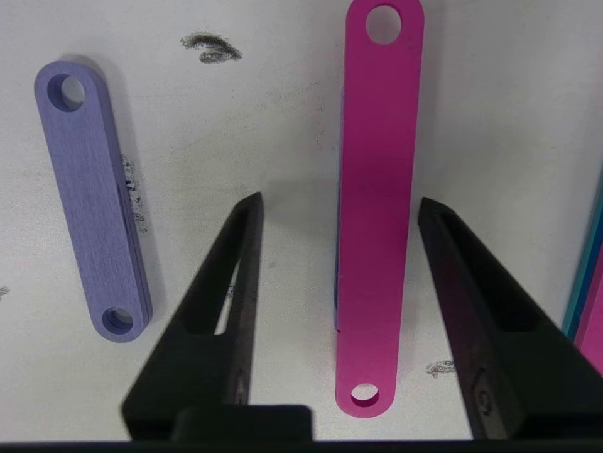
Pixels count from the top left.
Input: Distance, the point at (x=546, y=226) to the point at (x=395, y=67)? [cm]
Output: 7.4 centimetres
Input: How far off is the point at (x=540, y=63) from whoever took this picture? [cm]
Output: 11.7 centimetres
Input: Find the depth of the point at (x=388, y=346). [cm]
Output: 13.0 centimetres
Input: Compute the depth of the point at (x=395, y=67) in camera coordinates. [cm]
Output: 10.5 centimetres
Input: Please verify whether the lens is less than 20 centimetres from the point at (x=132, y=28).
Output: yes
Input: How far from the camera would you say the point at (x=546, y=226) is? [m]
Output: 0.130 metres
